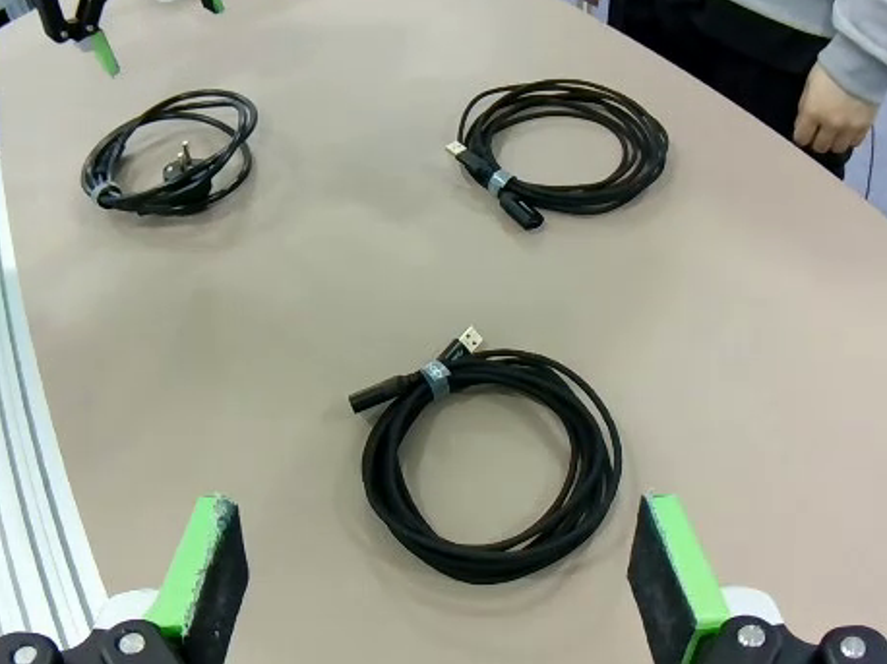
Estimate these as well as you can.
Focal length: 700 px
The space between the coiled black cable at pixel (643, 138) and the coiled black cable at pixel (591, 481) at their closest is 10.5 cm.
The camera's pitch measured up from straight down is 37 deg.
